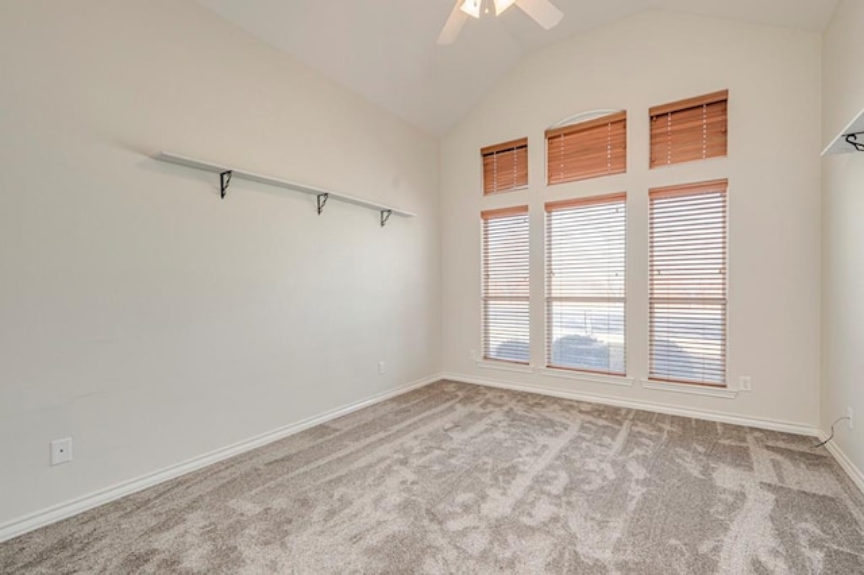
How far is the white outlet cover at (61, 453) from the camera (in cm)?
209.8
